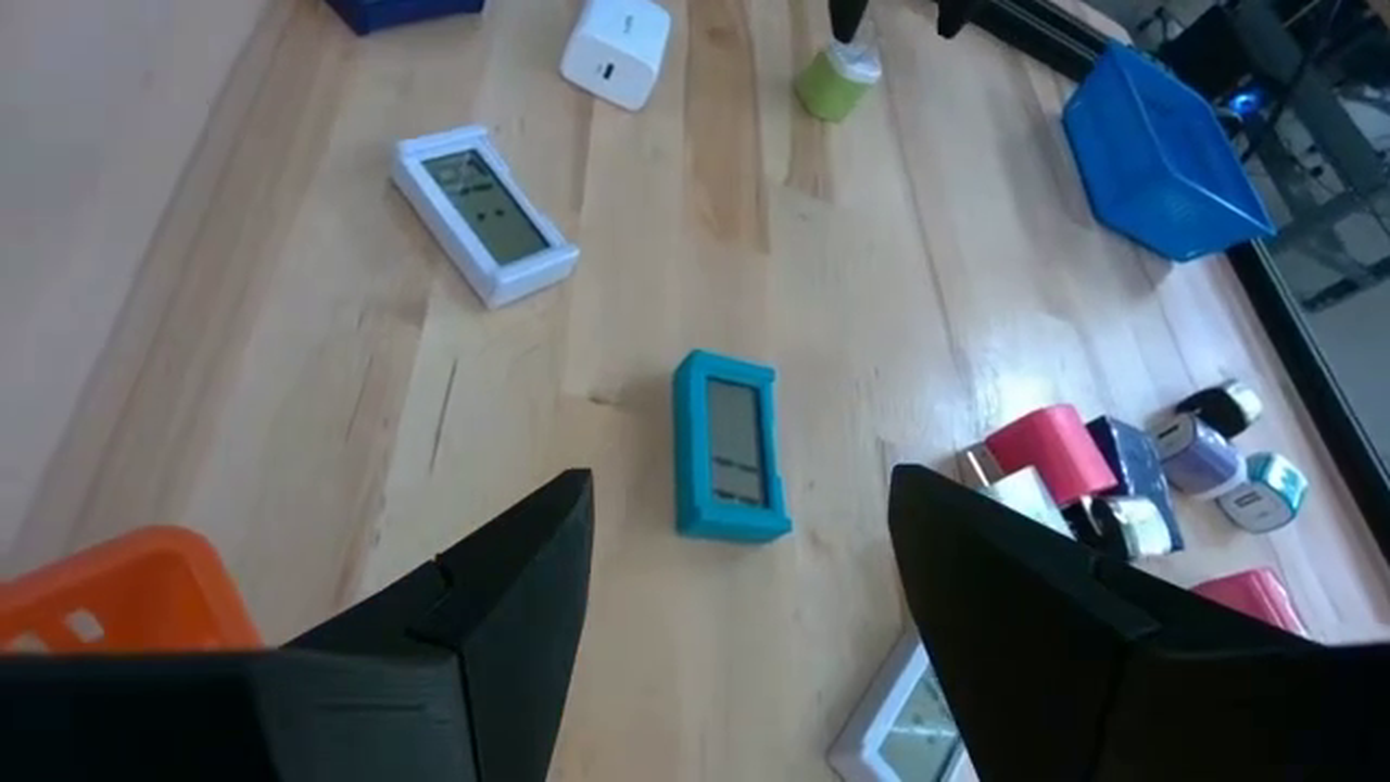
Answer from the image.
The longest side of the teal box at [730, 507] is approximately 6.6 cm.
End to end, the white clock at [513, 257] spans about 6.5 cm.
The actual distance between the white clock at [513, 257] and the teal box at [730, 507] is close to 10.9 cm.
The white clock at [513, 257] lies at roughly 23.5 cm from the camera.
